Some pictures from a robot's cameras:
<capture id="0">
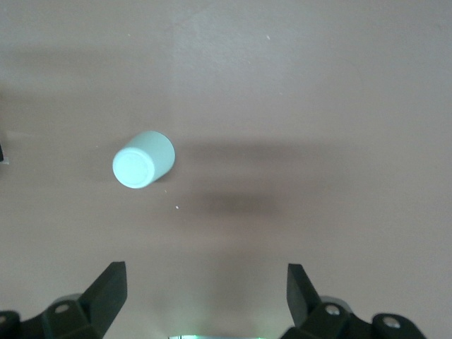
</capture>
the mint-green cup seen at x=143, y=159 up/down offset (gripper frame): up: 52 mm
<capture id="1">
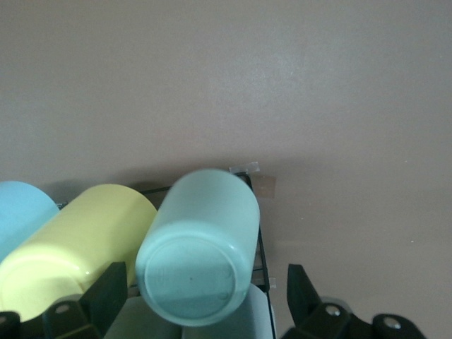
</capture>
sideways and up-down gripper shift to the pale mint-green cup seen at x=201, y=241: left: 3 mm / up: 26 mm
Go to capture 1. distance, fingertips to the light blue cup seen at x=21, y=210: 136 mm
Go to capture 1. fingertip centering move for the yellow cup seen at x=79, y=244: left: 69 mm / up: 22 mm
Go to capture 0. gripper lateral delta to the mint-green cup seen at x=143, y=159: left: 95 mm
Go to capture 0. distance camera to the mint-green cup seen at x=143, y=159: 350 mm
